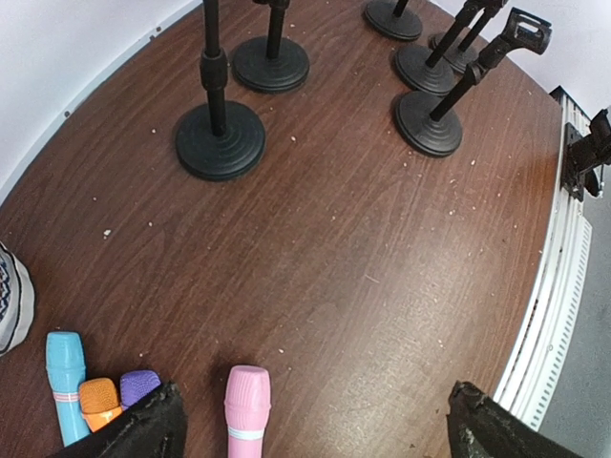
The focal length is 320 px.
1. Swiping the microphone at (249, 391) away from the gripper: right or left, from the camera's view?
Left
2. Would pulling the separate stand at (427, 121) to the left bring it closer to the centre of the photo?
Yes
